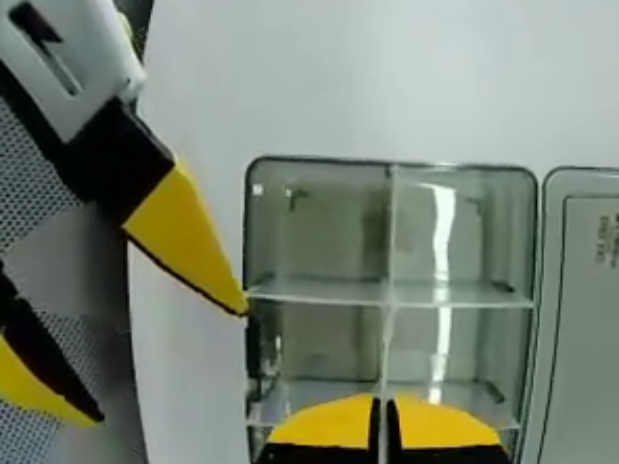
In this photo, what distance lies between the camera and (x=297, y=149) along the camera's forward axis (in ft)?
0.704

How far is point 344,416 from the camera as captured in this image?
0.096 m

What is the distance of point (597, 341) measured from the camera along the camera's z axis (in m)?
0.160

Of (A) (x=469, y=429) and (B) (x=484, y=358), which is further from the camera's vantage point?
(B) (x=484, y=358)

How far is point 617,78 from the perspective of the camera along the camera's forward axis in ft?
0.627

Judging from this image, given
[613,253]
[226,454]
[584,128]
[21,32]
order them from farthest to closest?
[226,454], [584,128], [613,253], [21,32]

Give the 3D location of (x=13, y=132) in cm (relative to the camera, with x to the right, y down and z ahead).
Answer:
(-15.9, -4.8, 19.0)

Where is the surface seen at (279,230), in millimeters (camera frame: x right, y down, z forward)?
(-15, 0, 216)

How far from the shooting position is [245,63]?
21.7 cm

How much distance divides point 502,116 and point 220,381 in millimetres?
202

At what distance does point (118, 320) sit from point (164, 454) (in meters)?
0.085

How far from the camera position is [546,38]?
0.196 m

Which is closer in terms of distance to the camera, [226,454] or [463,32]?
[463,32]

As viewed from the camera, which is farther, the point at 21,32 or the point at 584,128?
the point at 584,128

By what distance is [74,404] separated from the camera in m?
0.116

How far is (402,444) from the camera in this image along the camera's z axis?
82 mm

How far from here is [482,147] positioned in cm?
20.3

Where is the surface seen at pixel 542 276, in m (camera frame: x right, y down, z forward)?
(0.094, 0.020, 0.161)

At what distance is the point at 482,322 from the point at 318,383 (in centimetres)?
8.7

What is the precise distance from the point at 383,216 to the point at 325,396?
9.2 centimetres

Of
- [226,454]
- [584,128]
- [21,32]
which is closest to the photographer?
[21,32]

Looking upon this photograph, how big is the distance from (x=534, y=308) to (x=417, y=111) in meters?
0.109

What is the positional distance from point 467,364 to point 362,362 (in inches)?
2.09
